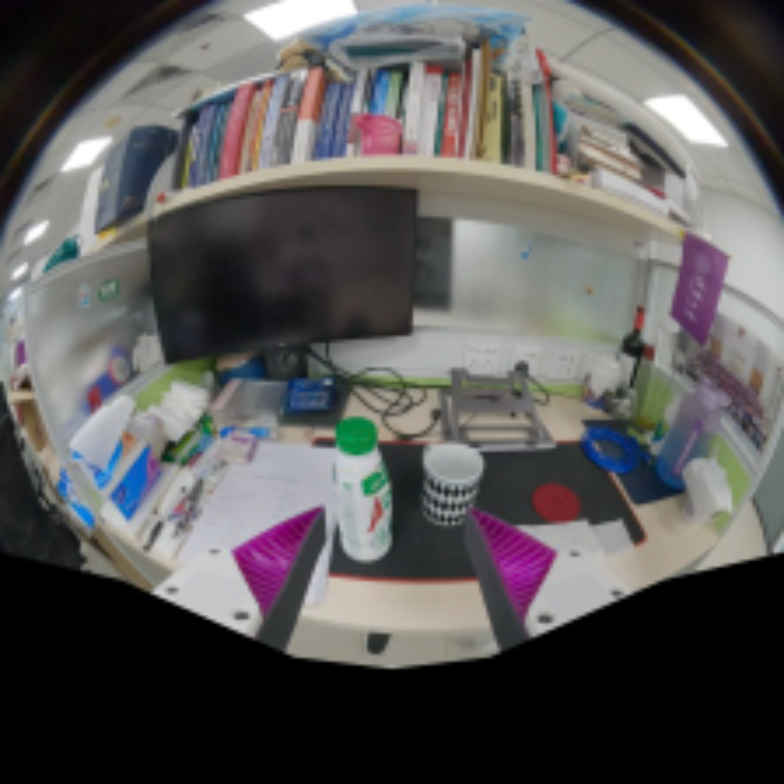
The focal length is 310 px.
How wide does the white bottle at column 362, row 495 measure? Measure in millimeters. around 57 millimeters
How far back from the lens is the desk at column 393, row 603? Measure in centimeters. around 30 centimeters
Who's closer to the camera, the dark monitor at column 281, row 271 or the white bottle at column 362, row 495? the white bottle
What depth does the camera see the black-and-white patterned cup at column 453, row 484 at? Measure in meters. around 0.37 meters
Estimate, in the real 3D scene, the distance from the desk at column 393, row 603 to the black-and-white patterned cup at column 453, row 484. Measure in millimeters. around 169 millimeters
